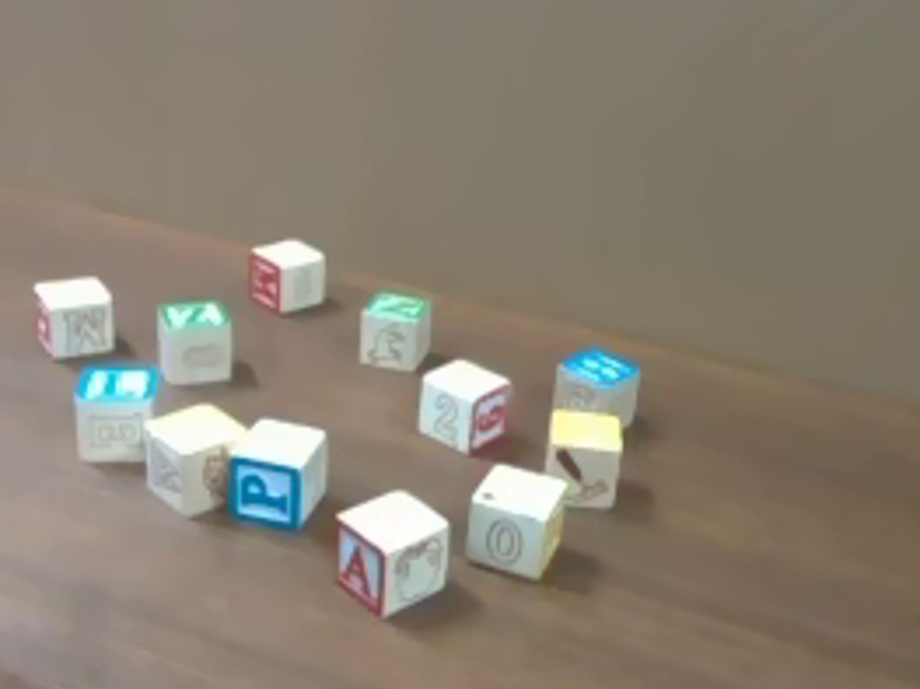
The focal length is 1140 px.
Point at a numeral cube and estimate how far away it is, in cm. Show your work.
Pixel: (390, 529)
Edges: (393, 494), (393, 613)
Apparent span = 613 − 494 = 119 px
True span ≈ 4.2 cm
Distance from the camera = focal length × true span / apparent span = 1140 × 4.2 / 119 = 40.2 cm
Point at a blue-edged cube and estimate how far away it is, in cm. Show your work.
Pixel: (117, 393)
Edges: (112, 458), (118, 367)
Apparent span = √((118 − 112)² + (458 − 367)²) = 91 px
True span ≈ 3.8 cm
Distance from the camera = focal length × true span / apparent span = 1140 × 3.8 / 91 = 47.6 cm
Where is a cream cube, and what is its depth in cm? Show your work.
Pixel: (512, 543)
Edges: (503, 568), (528, 473)
Apparent span = √((528 − 503)² + (568 − 473)²) = 98 px
True span ≈ 3.7 cm
Distance from the camera = focal length × true span / apparent span = 1140 × 3.7 / 98 = 43.0 cm
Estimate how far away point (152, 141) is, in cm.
72.4
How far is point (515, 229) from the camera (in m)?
0.660
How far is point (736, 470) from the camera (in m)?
0.525
